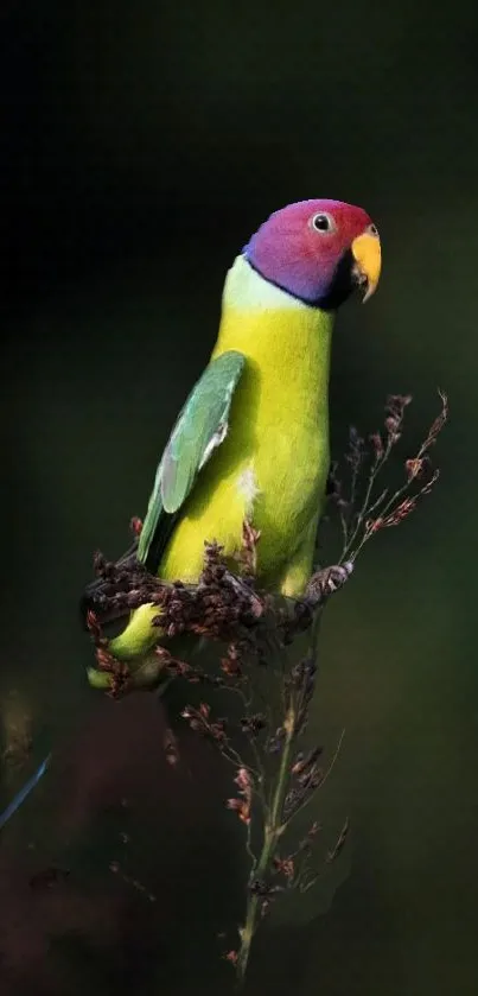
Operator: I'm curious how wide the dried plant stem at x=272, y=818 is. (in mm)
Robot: About 6 mm
